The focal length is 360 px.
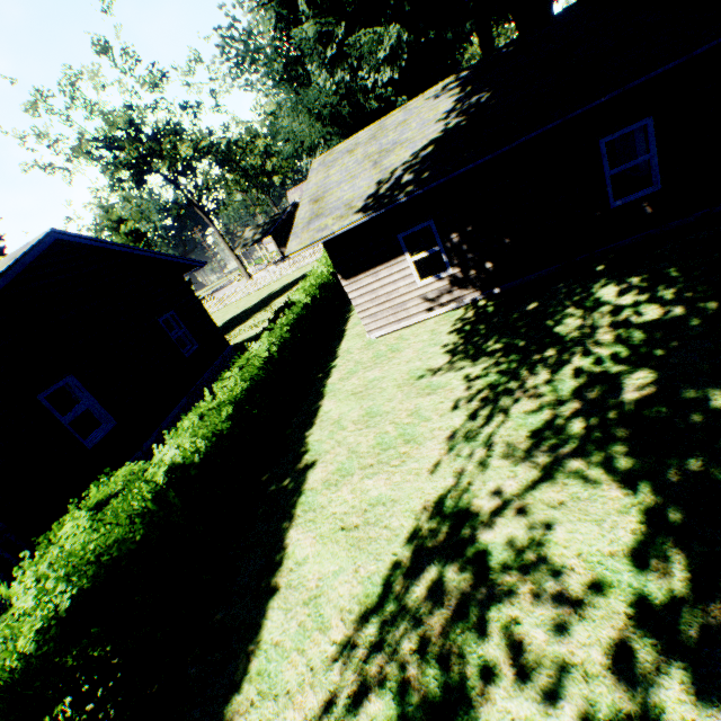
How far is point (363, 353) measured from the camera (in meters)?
11.2

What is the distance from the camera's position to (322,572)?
5.06m

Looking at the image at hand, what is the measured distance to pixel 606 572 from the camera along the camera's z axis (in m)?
3.55

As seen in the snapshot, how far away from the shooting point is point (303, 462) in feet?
24.9

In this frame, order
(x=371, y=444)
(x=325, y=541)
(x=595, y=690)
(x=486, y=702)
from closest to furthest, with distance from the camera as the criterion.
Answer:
1. (x=595, y=690)
2. (x=486, y=702)
3. (x=325, y=541)
4. (x=371, y=444)

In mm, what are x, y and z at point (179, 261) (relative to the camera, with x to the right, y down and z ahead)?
(-6998, -3815, 13953)

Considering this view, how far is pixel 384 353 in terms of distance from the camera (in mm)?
10422

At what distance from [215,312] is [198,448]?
127 feet

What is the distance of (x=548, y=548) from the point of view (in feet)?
13.1

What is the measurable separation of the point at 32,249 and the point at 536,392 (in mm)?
11328

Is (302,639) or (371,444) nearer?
(302,639)

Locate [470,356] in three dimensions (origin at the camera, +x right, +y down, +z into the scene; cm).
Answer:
(248, -9, 812)

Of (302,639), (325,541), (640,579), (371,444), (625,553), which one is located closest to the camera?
(640,579)

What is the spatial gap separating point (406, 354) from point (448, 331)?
1297 millimetres

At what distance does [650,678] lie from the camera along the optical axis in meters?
2.84

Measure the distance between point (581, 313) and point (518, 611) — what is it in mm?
6076

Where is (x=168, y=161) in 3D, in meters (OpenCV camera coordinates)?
(-16.79, -17.38, 31.52)

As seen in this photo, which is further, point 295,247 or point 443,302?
point 443,302

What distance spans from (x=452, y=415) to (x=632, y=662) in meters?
4.04

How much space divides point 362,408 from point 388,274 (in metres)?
4.33

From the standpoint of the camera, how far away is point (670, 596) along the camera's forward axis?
3193 mm

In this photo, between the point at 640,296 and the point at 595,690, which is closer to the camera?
the point at 595,690

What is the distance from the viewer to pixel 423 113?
11.2m
